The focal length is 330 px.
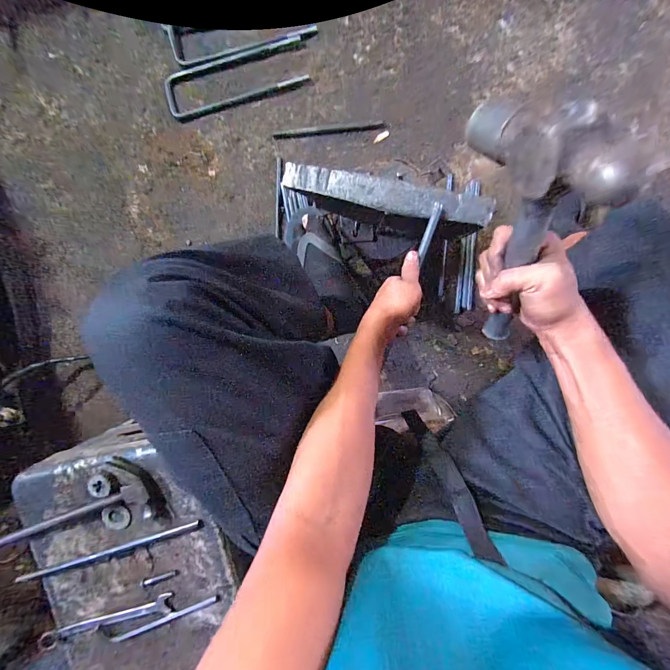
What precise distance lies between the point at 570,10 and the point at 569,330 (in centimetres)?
97.0

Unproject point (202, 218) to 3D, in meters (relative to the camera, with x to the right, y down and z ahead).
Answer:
(-0.344, -0.304, 0.851)

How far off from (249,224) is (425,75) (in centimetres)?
57.1

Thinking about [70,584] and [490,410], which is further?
[70,584]

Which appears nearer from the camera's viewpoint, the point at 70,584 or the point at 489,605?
the point at 489,605

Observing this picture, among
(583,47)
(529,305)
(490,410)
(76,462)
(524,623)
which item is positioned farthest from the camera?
(583,47)

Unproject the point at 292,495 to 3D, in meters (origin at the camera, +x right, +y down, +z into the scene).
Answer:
(-0.035, 0.133, 0.271)

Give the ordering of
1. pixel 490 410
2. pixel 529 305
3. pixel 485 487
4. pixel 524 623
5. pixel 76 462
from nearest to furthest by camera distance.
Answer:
pixel 524 623 → pixel 529 305 → pixel 485 487 → pixel 490 410 → pixel 76 462

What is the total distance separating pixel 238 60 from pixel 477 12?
0.59 m

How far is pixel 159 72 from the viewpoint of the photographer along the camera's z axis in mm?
833

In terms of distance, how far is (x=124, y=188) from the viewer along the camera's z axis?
85.4cm

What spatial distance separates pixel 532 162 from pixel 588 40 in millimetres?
929

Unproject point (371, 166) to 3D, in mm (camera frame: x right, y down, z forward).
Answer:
(71, -322, 624)

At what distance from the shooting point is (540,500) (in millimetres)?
352

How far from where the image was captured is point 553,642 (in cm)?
21.7

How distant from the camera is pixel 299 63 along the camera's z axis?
821 mm

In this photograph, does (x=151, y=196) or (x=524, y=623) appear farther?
(x=151, y=196)

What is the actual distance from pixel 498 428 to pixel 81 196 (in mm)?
1100

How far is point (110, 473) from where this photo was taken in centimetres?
49.4

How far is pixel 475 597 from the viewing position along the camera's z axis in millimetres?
251

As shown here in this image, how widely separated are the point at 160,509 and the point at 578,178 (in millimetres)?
635

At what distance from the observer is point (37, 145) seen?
0.85 m

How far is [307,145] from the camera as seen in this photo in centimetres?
82.8
